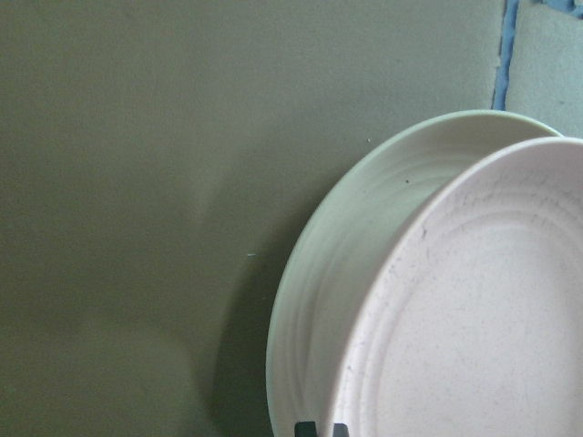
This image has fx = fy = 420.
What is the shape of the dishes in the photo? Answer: Round, with curved rims
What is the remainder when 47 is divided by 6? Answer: The remainder is 5
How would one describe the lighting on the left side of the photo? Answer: Dim and shadowy
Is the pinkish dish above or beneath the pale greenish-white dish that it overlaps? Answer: Above
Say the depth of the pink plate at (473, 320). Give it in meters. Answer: 0.205
